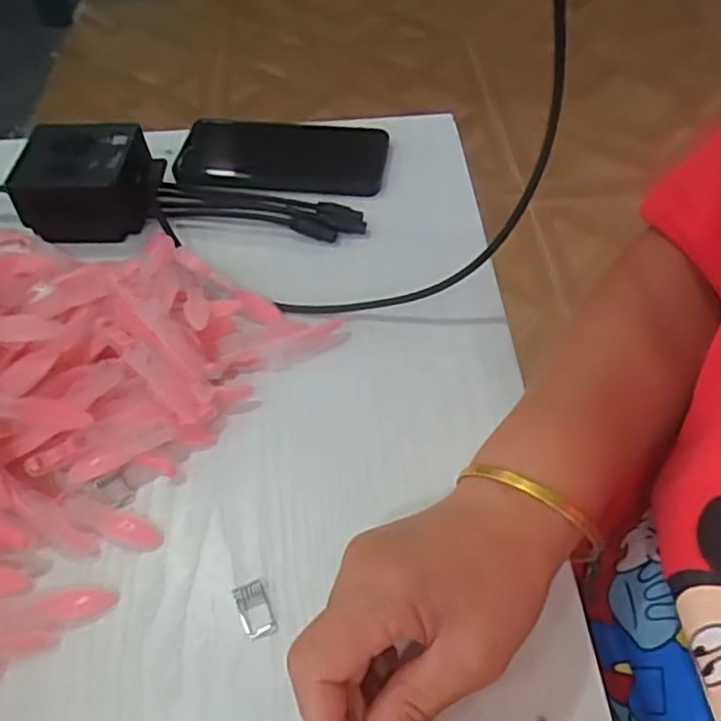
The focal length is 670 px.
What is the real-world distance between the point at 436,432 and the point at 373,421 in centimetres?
3.6

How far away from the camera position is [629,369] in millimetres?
309

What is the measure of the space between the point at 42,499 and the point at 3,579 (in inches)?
1.54

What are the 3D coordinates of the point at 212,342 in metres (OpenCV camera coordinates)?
(-0.087, -0.011, 0.395)

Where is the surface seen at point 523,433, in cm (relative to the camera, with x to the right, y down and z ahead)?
(7.2, 3.2, 29.7)

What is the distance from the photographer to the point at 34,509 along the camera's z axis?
0.323 metres

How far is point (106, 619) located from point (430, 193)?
0.365 metres

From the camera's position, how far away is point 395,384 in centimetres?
39.1

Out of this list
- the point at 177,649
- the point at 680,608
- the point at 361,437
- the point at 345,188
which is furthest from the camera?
the point at 345,188

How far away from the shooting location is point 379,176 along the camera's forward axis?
0.510 metres

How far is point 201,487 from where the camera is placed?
0.344m

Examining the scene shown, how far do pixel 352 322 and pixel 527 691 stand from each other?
0.223m

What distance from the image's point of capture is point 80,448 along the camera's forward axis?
13.28 inches

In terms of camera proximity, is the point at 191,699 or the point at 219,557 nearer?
the point at 191,699

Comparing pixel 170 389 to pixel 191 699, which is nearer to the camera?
pixel 191 699

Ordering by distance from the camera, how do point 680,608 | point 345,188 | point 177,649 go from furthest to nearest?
point 345,188, point 177,649, point 680,608

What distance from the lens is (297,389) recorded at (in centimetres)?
38.7

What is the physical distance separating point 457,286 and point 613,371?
0.123 m

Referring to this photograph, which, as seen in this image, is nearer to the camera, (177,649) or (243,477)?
(177,649)

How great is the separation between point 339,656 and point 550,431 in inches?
5.07

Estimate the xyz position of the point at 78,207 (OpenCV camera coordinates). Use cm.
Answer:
(-18.8, -10.2, 44.6)

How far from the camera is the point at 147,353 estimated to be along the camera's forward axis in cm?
35.6

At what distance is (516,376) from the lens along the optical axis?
1.259ft
